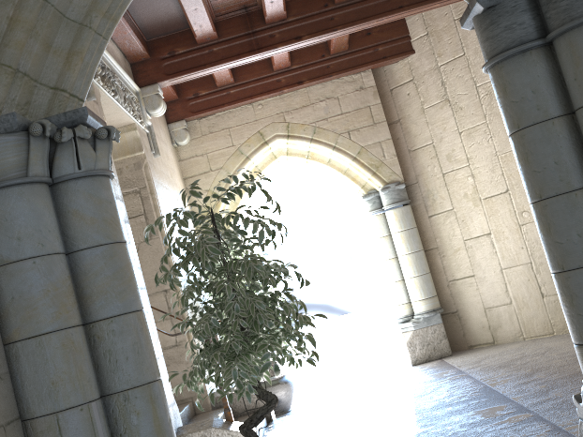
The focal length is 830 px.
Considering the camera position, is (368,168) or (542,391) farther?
(368,168)

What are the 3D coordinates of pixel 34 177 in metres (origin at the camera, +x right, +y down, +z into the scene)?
(-0.79, -0.13, 2.52)

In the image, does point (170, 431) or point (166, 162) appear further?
point (166, 162)

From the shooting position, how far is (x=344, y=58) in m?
8.29

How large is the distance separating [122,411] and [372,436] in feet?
9.58

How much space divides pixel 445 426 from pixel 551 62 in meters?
2.86

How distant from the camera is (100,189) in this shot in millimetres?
2687

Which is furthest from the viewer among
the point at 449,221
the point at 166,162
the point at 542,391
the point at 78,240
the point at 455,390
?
the point at 449,221

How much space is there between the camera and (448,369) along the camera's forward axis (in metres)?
7.30

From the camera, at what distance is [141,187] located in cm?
630

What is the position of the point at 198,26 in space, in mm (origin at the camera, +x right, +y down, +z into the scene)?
(-724, -1487, 6395)

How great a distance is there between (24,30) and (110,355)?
1.06 meters

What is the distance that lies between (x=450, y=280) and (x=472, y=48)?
2.26 metres

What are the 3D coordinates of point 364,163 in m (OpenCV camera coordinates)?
(0.72, -0.55, 8.35)

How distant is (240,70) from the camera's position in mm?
8298

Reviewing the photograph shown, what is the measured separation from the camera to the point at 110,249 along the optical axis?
8.70 feet

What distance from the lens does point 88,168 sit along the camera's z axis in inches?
105

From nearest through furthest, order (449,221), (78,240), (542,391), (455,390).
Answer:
(78,240), (542,391), (455,390), (449,221)

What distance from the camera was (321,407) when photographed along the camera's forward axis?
7.01 metres

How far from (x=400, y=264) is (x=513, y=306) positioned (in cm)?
113

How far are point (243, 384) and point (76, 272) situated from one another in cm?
132

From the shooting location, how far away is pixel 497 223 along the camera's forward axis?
7904 mm

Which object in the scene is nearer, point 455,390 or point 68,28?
point 68,28
